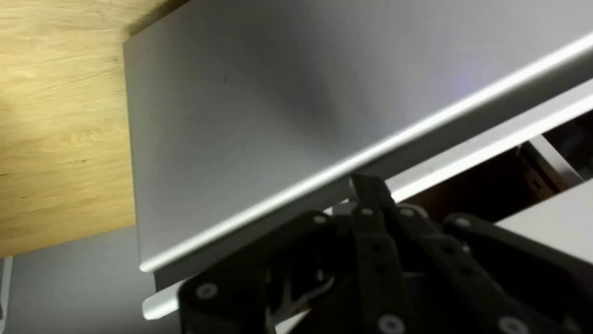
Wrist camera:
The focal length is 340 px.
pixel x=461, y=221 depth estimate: 11.9 centimeters
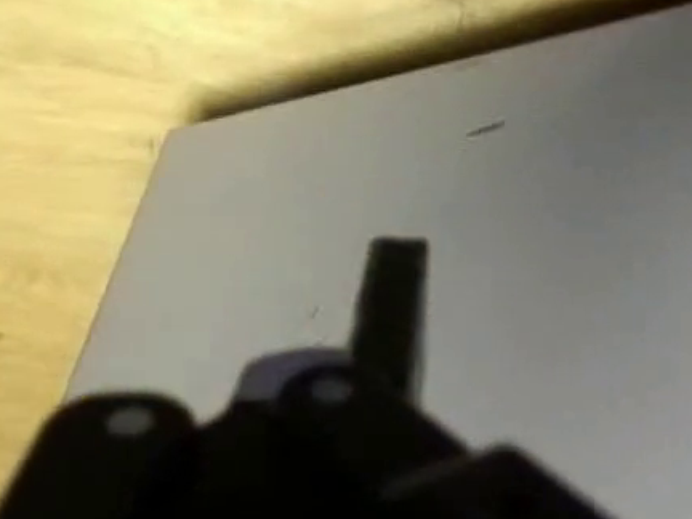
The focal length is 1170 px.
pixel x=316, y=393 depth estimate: 12.2 centimeters
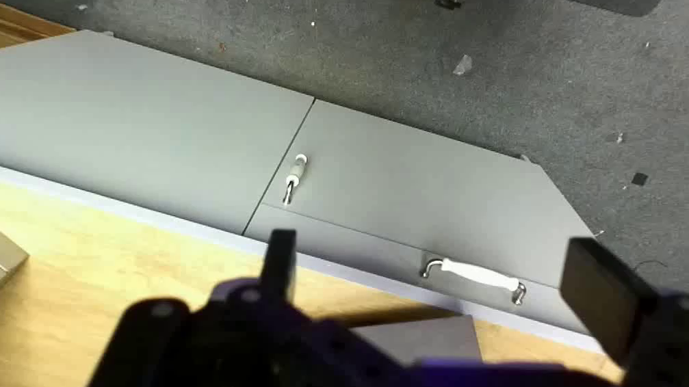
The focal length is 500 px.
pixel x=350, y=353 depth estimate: 9.1 centimeters
